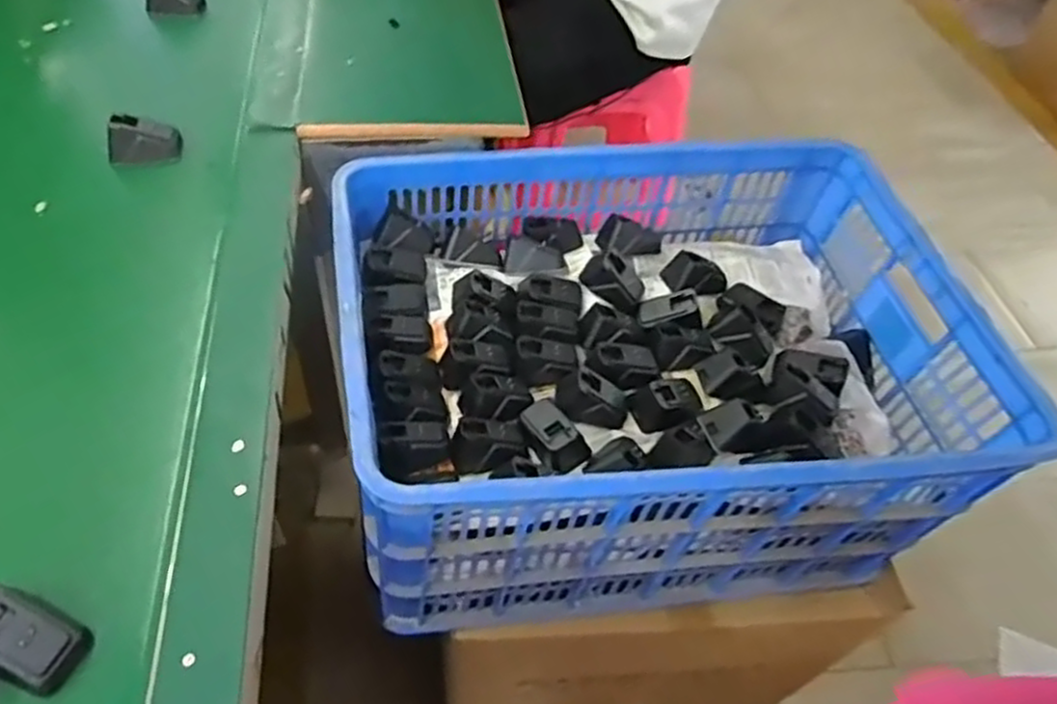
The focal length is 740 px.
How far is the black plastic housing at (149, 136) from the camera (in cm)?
72.7
